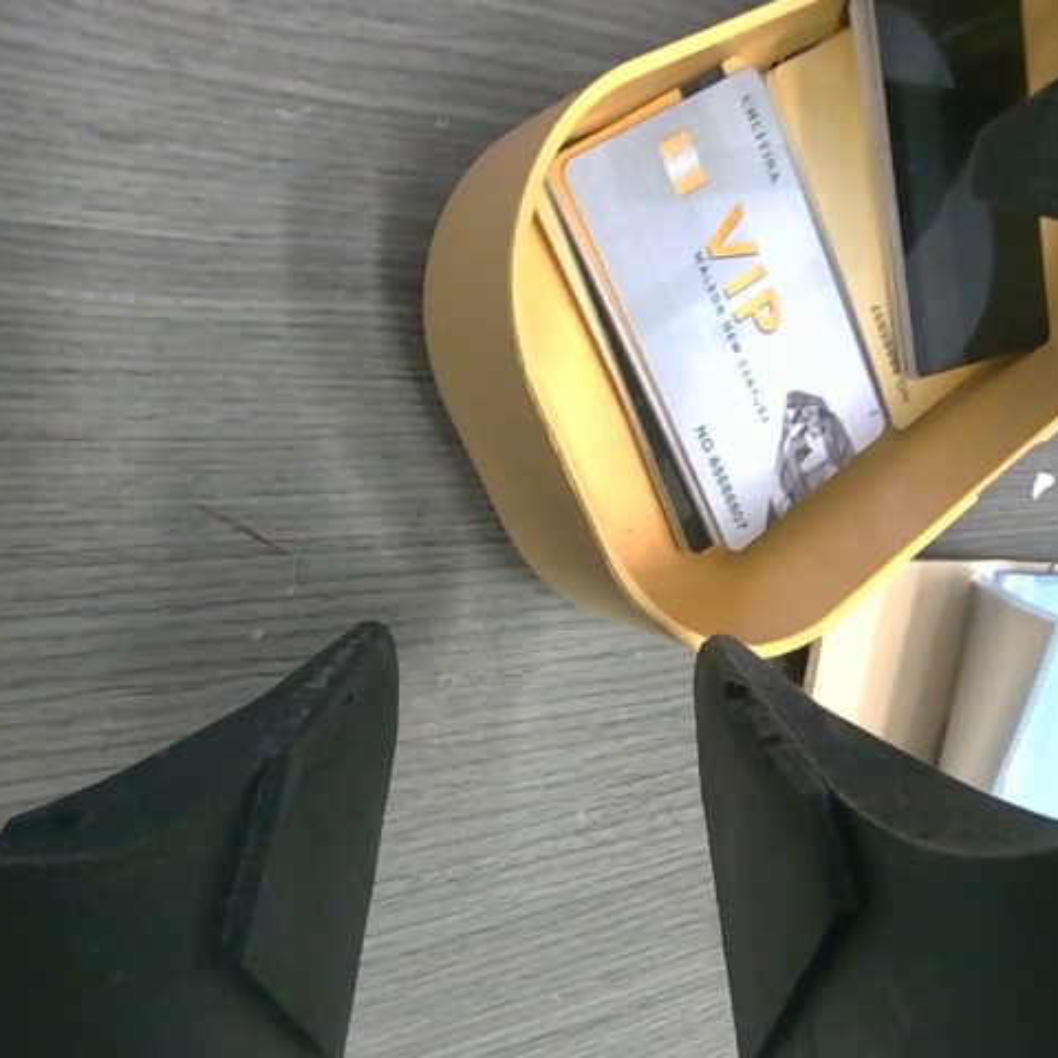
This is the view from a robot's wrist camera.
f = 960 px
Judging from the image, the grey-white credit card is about 85 millimeters long.
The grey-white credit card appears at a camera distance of 184 millimeters.
